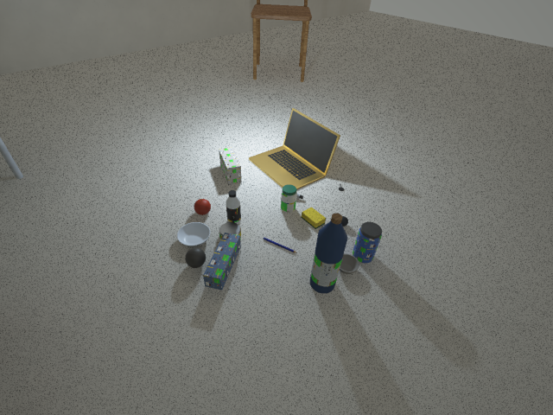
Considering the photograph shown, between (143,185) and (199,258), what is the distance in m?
0.59

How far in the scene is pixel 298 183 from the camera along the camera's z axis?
1.50 metres

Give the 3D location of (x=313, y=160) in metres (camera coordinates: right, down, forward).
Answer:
(0.186, -0.238, 1.605)

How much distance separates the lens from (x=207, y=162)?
1.63m

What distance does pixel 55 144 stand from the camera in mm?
1702

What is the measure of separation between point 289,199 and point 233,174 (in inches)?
12.61

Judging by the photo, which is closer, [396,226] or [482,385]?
[482,385]

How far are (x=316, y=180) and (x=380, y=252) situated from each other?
489 millimetres

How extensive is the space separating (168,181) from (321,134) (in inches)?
30.01

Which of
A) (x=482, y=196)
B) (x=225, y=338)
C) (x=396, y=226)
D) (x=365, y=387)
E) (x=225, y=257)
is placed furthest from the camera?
(x=482, y=196)

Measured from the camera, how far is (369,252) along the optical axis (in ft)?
3.68

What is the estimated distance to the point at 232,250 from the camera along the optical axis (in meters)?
1.11

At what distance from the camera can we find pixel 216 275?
102.7 cm

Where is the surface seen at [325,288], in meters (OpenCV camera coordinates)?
(0.161, 0.266, 1.044)

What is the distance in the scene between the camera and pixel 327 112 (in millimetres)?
2137

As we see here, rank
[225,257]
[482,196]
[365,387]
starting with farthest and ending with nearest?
1. [482,196]
2. [225,257]
3. [365,387]

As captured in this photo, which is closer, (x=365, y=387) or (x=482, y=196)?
(x=365, y=387)

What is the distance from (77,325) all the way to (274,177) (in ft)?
3.16

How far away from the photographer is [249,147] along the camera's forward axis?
1759 mm

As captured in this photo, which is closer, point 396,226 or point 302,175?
point 396,226

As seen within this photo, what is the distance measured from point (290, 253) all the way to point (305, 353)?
0.37 metres

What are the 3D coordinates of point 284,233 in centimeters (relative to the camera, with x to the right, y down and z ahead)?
(3.3, 10.2, 127.1)

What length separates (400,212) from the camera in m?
1.39
